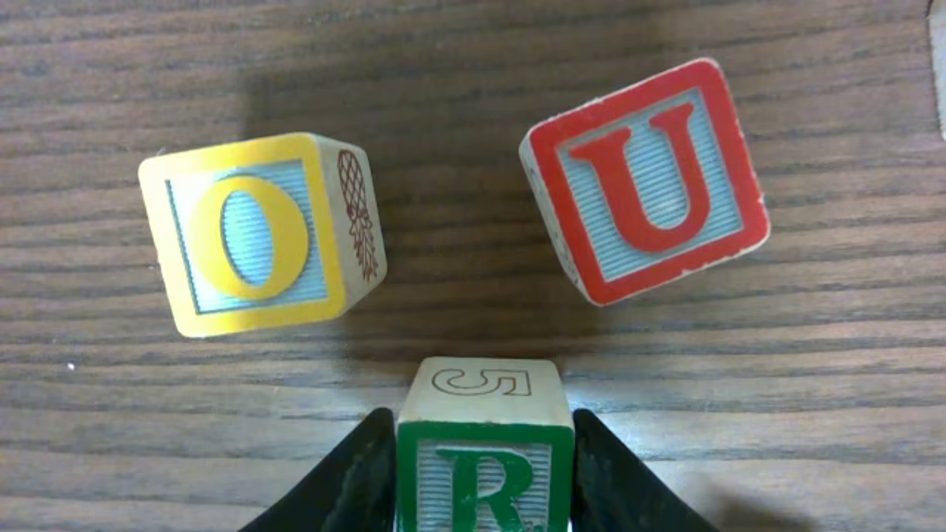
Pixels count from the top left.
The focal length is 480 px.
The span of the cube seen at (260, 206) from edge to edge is 3.8 centimetres.
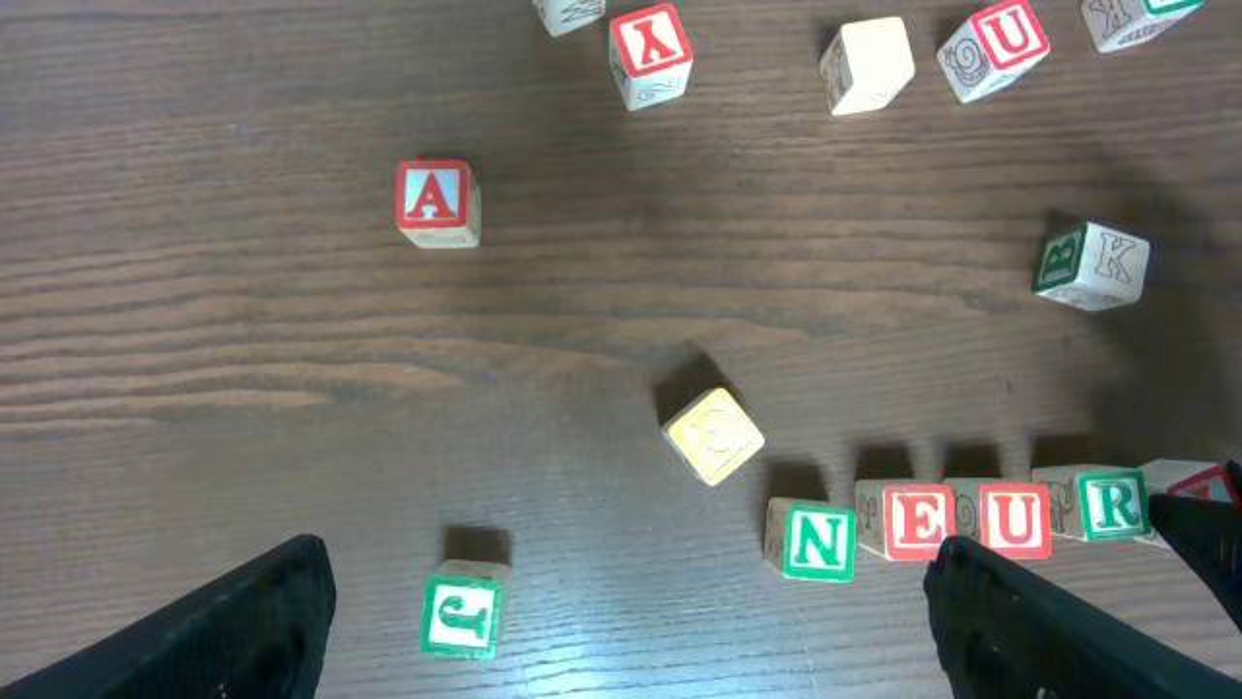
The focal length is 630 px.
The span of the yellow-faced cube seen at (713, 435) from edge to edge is 3.1 centimetres.
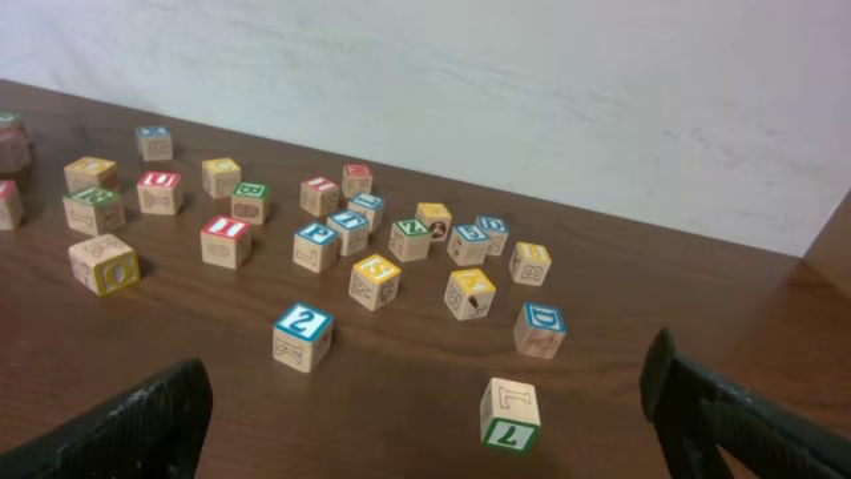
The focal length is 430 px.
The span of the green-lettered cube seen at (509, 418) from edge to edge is 3.8 centimetres.
